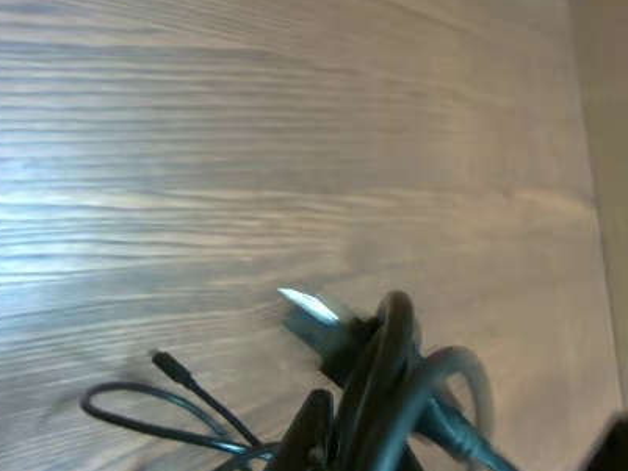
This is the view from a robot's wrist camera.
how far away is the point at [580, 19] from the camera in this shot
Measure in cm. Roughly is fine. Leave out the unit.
79
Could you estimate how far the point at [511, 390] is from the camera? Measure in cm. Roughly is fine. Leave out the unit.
59
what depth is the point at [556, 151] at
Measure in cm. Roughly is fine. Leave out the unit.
72
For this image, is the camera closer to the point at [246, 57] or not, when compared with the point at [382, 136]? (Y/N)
Y.
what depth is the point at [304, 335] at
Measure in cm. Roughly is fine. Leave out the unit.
42
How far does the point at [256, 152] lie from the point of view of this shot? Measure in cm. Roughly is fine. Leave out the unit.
42
